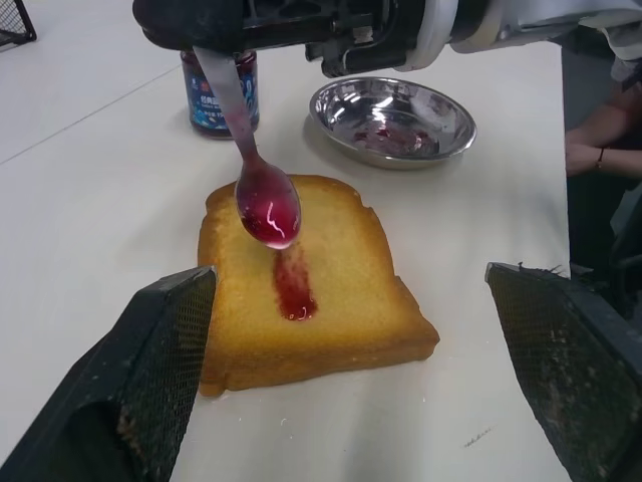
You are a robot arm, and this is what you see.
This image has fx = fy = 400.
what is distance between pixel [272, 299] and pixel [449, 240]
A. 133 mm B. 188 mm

A. 133 mm

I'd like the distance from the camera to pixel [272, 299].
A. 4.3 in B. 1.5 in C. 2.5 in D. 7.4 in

D. 7.4 in

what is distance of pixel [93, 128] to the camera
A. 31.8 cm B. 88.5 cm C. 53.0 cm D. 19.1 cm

A. 31.8 cm

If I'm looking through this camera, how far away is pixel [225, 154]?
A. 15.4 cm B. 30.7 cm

B. 30.7 cm

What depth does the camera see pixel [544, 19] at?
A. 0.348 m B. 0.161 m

B. 0.161 m

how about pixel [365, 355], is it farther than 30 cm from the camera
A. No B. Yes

A. No

